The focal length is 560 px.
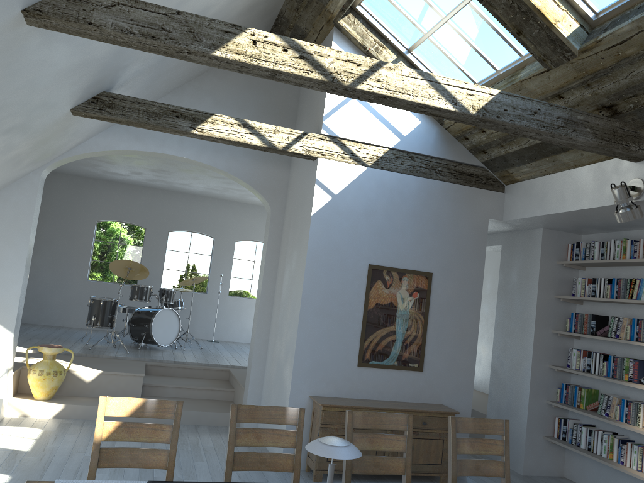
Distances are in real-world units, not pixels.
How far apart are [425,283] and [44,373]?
433cm

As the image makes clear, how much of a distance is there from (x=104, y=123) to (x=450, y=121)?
373 cm

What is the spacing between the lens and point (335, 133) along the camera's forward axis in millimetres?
5735

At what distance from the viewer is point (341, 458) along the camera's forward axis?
232 cm

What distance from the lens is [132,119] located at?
17.0 ft

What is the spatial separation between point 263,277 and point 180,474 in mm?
2490

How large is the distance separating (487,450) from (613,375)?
2549 mm

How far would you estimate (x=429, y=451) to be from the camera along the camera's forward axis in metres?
5.48

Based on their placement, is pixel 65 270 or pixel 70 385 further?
pixel 65 270

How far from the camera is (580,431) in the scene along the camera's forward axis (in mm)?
5919

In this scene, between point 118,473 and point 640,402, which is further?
point 640,402

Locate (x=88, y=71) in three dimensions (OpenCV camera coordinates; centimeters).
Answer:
(-188, -137, 449)

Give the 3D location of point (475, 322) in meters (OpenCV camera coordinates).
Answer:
(1.67, 0.88, 6.09)

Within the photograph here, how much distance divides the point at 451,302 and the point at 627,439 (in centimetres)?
214

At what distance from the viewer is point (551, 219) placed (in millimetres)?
5784

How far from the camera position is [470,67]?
5488mm

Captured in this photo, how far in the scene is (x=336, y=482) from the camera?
17.1ft

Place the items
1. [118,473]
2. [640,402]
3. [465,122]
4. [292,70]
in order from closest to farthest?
[292,70], [465,122], [118,473], [640,402]

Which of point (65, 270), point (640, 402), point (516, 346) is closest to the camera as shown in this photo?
point (640, 402)

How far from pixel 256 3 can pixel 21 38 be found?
2659 millimetres

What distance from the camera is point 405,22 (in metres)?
5.52

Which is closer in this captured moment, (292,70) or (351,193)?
(292,70)

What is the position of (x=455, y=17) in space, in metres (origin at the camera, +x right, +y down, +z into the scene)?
(1.21, -2.02, 5.05)
